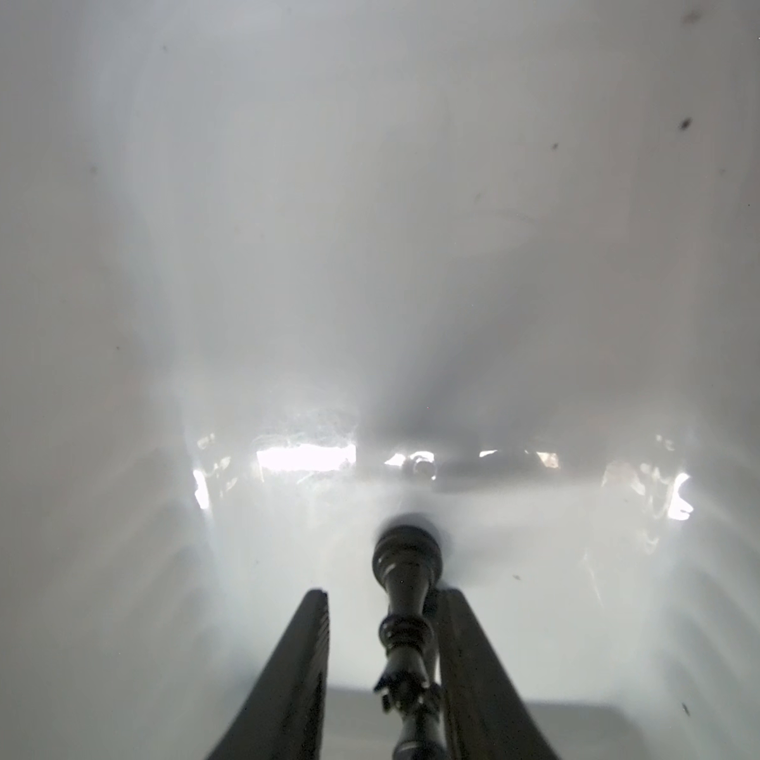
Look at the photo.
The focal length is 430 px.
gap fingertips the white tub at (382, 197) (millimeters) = 85
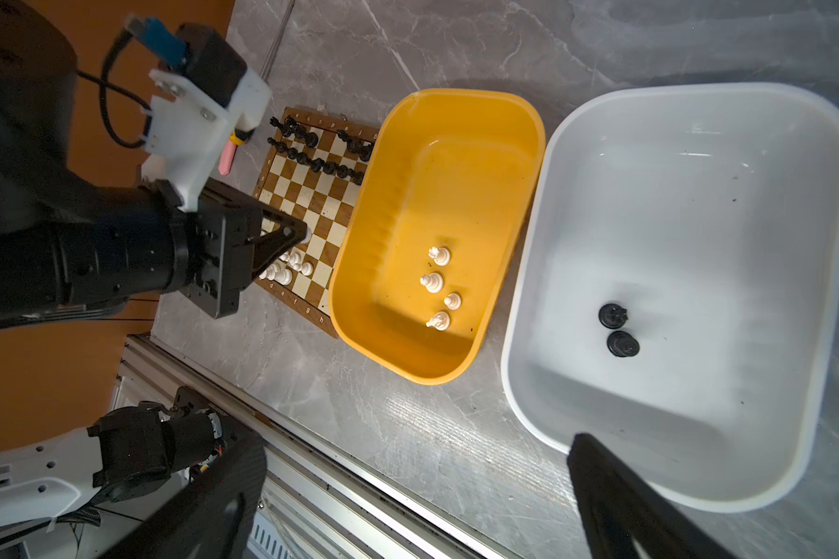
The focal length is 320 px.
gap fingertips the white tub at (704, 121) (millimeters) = 288
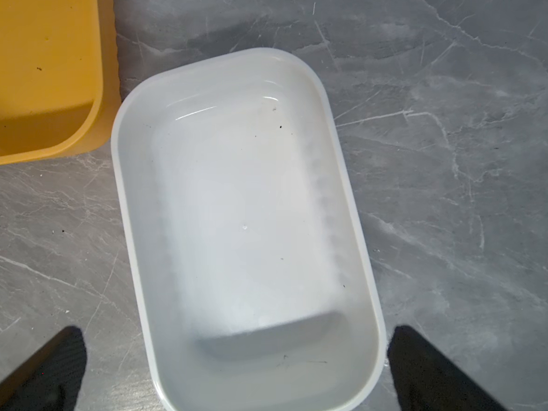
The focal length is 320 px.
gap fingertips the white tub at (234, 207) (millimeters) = 193
